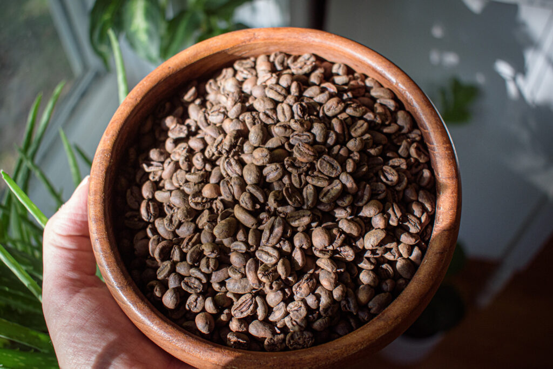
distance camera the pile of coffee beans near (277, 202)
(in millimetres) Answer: 235 mm
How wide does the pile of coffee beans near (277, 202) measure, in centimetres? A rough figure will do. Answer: 13 cm
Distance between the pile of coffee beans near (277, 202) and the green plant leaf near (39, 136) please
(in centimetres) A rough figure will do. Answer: 15 cm
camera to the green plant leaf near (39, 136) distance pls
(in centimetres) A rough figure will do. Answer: 30 cm
